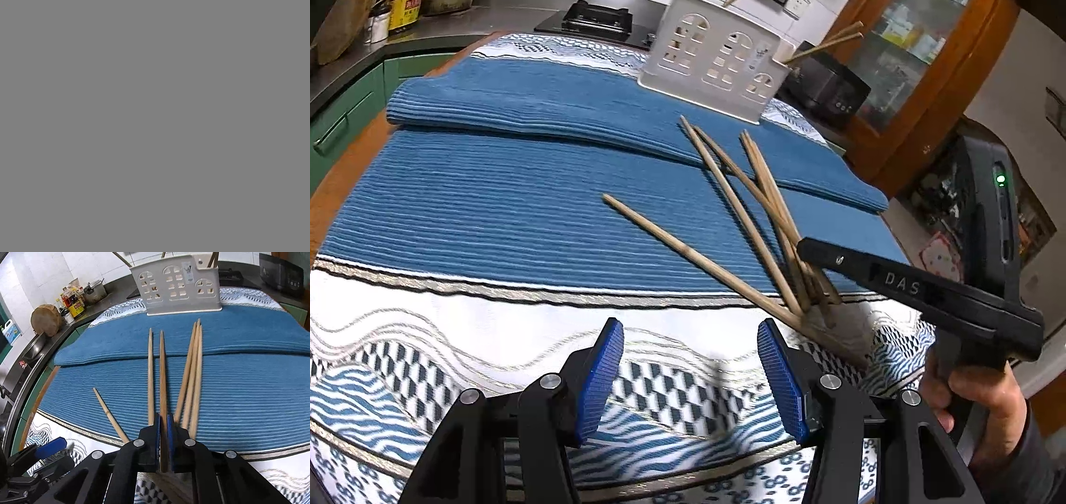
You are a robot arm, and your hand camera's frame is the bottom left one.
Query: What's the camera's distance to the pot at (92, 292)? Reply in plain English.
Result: Somewhere near 83.0 cm.
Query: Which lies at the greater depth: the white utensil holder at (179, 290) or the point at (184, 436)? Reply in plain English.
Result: I'd go with the white utensil holder at (179, 290).
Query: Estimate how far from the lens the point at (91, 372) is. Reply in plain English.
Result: About 25.5 cm from the camera.
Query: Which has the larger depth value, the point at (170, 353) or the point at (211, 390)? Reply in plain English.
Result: The point at (170, 353) is further away.
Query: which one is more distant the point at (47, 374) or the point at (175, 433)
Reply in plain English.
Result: The point at (47, 374) lies farther out.
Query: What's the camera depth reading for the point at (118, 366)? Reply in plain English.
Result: About 23.9 cm.
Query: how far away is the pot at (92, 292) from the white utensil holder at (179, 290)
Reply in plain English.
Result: About 95.4 cm.
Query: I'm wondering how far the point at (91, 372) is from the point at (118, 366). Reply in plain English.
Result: That's roughly 6.5 cm.
